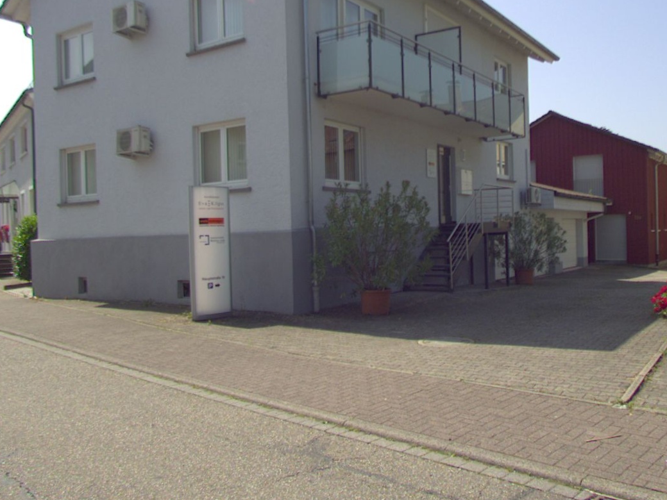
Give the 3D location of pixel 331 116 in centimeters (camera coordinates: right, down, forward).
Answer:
(-3, -257, 1259)

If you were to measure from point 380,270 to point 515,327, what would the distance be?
3.11m

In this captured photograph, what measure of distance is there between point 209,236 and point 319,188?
2.28 meters

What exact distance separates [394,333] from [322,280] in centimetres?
261

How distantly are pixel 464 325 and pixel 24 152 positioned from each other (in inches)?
813

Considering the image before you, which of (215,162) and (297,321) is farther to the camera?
(215,162)

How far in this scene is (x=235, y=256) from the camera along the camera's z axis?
1223 cm

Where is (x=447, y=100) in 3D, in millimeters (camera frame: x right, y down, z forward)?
(2514, -3193, 13865)

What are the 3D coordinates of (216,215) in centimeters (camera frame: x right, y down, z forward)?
(-205, -61, 1145)

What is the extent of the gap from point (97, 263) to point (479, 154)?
10.7 m

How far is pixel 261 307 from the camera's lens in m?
11.9

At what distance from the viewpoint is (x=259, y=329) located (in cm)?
1071

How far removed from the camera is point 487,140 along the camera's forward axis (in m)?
18.3

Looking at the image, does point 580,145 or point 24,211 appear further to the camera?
point 580,145

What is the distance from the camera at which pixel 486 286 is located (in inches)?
621

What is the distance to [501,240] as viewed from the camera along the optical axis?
1892 cm

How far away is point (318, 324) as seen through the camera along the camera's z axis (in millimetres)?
11064

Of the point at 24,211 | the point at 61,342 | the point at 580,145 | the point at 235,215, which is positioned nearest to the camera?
the point at 61,342

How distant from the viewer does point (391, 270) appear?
12.2 metres

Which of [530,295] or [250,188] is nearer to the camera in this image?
[250,188]

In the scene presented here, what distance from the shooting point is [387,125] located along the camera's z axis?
46.9 ft

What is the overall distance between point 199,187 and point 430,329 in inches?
227

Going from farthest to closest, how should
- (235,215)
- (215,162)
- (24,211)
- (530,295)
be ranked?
(24,211)
(530,295)
(215,162)
(235,215)
